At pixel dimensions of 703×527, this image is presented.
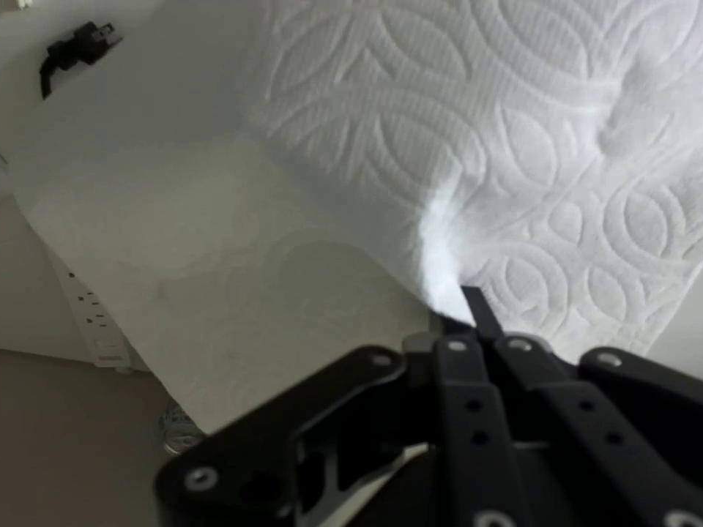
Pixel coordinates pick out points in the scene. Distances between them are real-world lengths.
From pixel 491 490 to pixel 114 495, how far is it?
1.708 ft

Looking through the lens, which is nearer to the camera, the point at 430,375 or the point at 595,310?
the point at 430,375

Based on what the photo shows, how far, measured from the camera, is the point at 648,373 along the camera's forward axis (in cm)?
11.4

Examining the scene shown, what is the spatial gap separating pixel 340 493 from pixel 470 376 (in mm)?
36

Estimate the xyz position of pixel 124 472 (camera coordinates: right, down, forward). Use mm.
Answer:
(-219, 202, 519)

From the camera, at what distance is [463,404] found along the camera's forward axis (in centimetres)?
9.7

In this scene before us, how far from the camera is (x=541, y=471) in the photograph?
0.089 metres

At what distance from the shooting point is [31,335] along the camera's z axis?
59.3cm

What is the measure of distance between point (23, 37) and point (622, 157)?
457mm

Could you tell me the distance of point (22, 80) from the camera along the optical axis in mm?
444

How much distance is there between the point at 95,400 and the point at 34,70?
13.15 inches

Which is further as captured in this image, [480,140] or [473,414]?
[480,140]

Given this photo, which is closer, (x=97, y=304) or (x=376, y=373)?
(x=376, y=373)

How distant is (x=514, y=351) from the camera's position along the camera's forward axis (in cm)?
12.5

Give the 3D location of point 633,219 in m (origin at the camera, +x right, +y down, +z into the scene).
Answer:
(0.084, -0.013, 0.160)

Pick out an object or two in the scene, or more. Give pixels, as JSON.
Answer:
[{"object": "embossed napkin", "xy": [543, 147]}]

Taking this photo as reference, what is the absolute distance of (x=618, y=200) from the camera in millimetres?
158

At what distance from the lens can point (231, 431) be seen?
0.097 m
